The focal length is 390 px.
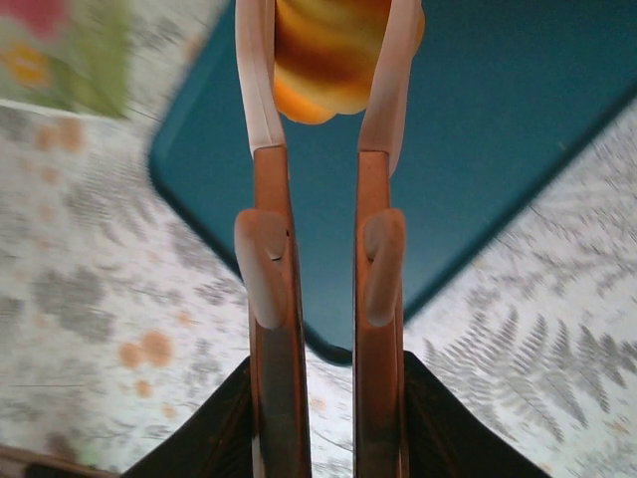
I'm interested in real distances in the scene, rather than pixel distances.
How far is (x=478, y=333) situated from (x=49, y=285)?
45.6 cm

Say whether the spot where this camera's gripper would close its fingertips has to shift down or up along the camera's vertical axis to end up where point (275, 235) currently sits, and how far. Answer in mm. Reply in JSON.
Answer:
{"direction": "up", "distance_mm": 34}

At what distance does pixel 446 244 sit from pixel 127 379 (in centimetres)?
36.1

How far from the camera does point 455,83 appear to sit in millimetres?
257

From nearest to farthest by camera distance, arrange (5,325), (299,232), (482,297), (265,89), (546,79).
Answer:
(265,89) < (546,79) < (482,297) < (299,232) < (5,325)

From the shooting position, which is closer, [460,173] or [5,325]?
[460,173]

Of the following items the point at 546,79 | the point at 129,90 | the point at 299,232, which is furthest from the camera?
the point at 129,90

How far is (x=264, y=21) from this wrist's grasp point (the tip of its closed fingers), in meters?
0.095

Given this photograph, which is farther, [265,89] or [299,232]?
[299,232]

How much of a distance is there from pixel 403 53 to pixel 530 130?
0.185 metres

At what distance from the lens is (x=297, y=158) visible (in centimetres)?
30.4

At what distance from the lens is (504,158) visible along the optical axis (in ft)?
0.833

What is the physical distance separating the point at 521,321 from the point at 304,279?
163 mm

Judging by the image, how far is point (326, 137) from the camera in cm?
29.3

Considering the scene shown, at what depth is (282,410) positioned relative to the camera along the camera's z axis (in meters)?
0.079

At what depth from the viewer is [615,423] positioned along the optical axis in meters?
0.257

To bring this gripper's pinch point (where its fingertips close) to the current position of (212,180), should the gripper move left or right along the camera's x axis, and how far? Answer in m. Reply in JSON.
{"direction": "left", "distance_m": 0.095}

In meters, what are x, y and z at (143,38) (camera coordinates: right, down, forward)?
(-0.159, -0.185, 0.347)

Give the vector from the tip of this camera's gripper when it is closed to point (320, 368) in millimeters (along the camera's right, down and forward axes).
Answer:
(-1, 75, 235)

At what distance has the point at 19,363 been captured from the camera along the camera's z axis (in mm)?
482

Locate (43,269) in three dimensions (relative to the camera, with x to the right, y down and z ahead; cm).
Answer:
(-31.8, 3.1, 44.1)

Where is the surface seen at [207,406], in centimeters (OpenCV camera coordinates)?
(-2.1, 3.0, 7.0)

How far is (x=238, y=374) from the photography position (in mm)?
83

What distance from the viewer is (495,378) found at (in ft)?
0.921

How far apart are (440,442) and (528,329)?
240mm

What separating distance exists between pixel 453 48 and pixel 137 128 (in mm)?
283

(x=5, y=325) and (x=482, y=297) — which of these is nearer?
(x=482, y=297)
